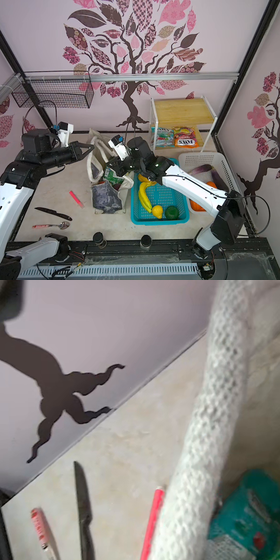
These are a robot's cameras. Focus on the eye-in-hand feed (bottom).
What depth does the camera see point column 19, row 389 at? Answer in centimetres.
60 centimetres.
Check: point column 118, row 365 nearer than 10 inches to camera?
No.
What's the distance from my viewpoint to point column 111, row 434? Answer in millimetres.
593 millimetres.
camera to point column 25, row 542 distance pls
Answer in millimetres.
538 millimetres.
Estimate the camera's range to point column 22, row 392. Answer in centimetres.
61 centimetres.
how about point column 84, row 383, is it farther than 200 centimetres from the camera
No.
